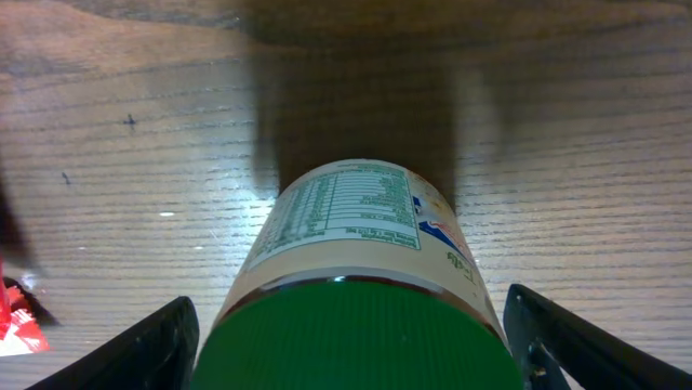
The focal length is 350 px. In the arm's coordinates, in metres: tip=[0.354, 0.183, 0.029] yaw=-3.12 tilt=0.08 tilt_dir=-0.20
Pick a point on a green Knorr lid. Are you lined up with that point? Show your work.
Green Knorr lid: at (337, 335)
Where the gripper would land: (351, 244)
Error right in the image ≈ 0.003 m
Error up in the image ≈ 0.028 m, after correcting for the viewing angle (in raw pixels, the point is below the landing spot)
Image right, in the arm's axes = (cos(yaw), sin(yaw)) = (cos(-3.12), sin(-3.12)) = (-1.000, -0.022)
Image up, in the arm's axes = (-sin(yaw), cos(yaw)) = (0.022, -1.000)
Move = error right × image right + error up × image up = 0.003 × (-1.000, -0.022) + 0.028 × (0.022, -1.000) = (-0.002, -0.028) m
New position = tip + move = (0.354, 0.183) + (-0.002, -0.028) = (0.352, 0.155) m
Length of the move = √((-0.002)² + (-0.028)²) = 0.028 m
Lined up (within 0.02 m)? 0.028 ≥ 0.02, so no
